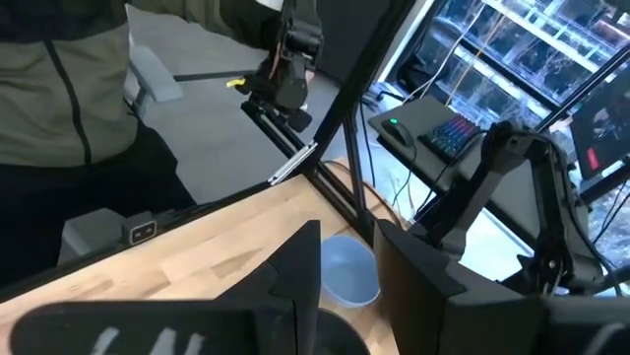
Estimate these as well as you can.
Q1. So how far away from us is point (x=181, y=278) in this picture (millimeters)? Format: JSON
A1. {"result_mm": 549}

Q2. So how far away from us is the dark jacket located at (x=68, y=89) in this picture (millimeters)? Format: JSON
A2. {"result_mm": 669}

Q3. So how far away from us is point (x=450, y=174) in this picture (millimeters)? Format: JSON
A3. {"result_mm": 1091}

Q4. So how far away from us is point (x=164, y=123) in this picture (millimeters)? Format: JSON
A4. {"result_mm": 1985}

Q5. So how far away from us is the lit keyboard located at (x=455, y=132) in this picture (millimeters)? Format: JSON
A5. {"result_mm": 1277}

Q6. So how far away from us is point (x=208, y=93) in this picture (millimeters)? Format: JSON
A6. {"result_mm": 2375}

